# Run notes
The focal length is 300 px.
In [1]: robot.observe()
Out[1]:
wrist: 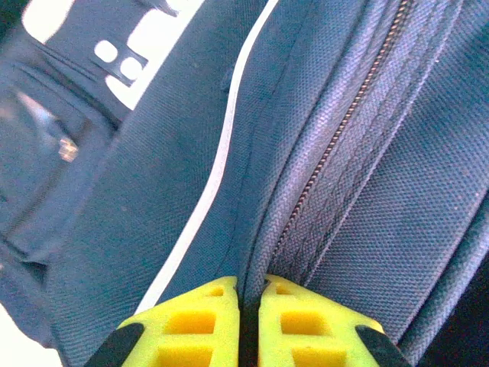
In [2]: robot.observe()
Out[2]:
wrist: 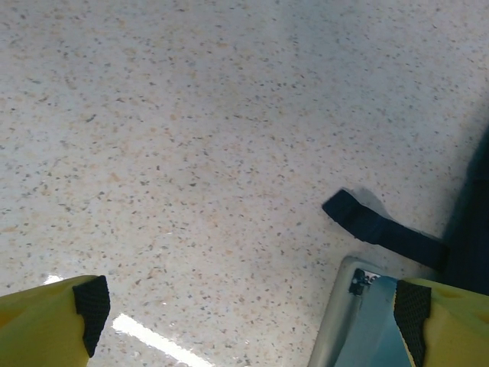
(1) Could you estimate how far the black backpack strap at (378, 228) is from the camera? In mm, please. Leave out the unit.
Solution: 233
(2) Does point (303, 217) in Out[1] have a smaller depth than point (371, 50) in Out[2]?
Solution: yes
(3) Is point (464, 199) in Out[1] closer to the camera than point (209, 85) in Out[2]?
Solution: yes
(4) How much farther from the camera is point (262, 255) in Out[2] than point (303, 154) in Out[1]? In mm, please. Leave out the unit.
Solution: 161
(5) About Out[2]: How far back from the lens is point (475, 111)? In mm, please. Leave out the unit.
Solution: 284
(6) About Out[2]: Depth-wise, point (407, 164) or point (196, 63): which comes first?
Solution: point (196, 63)
